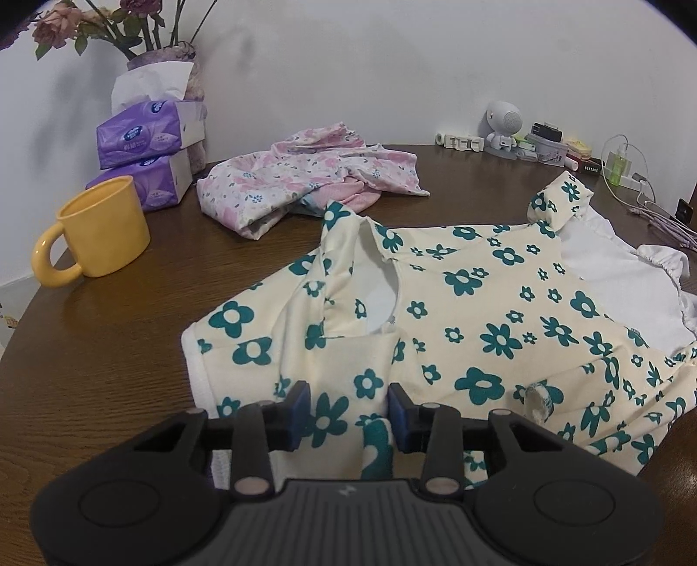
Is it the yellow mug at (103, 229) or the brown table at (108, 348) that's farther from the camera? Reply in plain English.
Of the yellow mug at (103, 229) and the brown table at (108, 348), the more distant from the viewpoint is the yellow mug.
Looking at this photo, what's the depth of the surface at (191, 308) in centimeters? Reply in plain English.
From the viewpoint of this photo, the surface at (191, 308) is 23.0 cm away.
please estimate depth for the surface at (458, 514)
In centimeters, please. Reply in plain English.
The distance from the camera to the surface at (458, 514) is 5.1 cm.
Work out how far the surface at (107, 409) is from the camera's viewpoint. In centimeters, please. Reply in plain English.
The camera is separated from the surface at (107, 409) by 15.9 cm.
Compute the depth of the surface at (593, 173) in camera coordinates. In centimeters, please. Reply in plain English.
The surface at (593, 173) is at a depth of 63.8 cm.
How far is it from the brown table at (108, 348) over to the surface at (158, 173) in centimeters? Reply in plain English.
The real-world distance between the brown table at (108, 348) and the surface at (158, 173) is approximately 25.6 cm.
